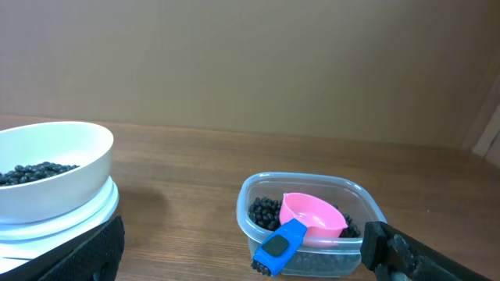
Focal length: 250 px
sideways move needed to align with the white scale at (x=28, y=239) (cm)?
Close to 23.6 centimeters to the left.
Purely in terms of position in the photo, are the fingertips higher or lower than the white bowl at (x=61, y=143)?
The fingertips are lower in the photo.
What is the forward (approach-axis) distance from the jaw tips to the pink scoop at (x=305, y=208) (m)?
The pink scoop at (x=305, y=208): 0.180 meters.
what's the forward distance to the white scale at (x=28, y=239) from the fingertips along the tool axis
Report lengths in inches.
5.0 inches forward.
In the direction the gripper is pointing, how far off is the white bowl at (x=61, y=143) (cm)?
Around 26.2 centimeters forward.
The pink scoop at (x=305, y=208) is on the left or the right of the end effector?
Right, no doubt.
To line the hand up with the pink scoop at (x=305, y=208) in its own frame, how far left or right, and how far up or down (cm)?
Aligning the claw with the pink scoop at (x=305, y=208) in the end effector's frame takes 7.0 centimeters to the right and 13.6 centimeters down.
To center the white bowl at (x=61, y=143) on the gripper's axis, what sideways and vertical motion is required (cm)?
To line the gripper up with the white bowl at (x=61, y=143) in its own frame, it should move 27.7 centimeters to the left and 8.7 centimeters down.
